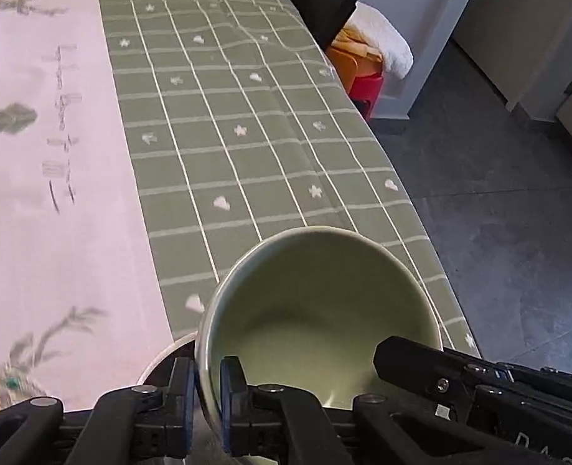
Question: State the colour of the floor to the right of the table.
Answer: Dark grey

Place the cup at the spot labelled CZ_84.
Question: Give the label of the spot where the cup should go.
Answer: CZ_84

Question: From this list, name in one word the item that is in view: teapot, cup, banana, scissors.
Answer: Cup

Question: Which is nearest the camera out of point column 468, row 36 and point column 208, row 81? Answer in a sentence.
Answer: The closer one is point column 208, row 81.

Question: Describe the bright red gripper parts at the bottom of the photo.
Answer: The gripper parts at the bottom are black, not red.

Question: Where along the depth axis is the table @ column 242, row 92, counting from the camera? Tell me briefly.
Answer: Somewhere near 53.6 cm.

